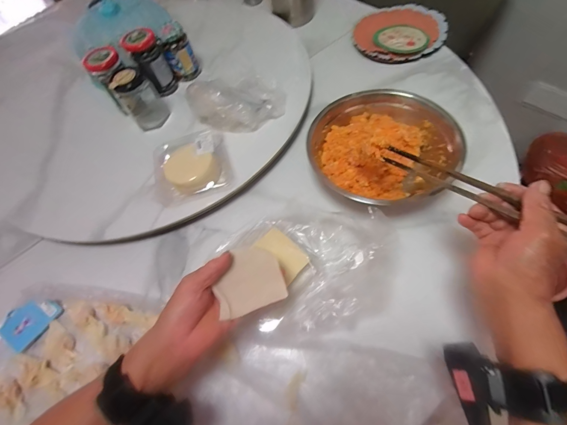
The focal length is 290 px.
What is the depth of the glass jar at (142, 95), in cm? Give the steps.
Endpoints: (115, 72), (162, 125)
Real span ≈ 14.0 cm
Span in the image = √((162 − 115)² + (125 − 72)²) = 71 px
Depth = focal length × real span ÷ span in the image = 290 × 14.0 ÷ 71 = 57.2 cm
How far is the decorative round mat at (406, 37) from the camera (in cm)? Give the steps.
Endpoints: (352, 43), (448, 23)
Real span ≈ 22.6 cm
Span in the image = √((448 − 352)² + (43 − 23)²) = 98 px
Depth = focal length × real span ÷ span in the image = 290 × 22.6 ÷ 98 = 66.9 cm
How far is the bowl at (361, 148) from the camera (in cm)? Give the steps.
Endpoints: (306, 147), (466, 147)
Real span ≈ 26.4 cm
Span in the image = 466 − 306 = 160 px
Depth = focal length × real span ÷ span in the image = 290 × 26.4 ÷ 160 = 47.9 cm
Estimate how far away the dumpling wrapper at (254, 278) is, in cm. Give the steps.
Endpoints: (212, 291), (280, 268)
Real span ≈ 8.5 cm
Span in the image = √((280 − 212)² + (291 − 268)²) = 72 px
Depth = focal length × real span ÷ span in the image = 290 × 8.5 ÷ 72 = 34.2 cm
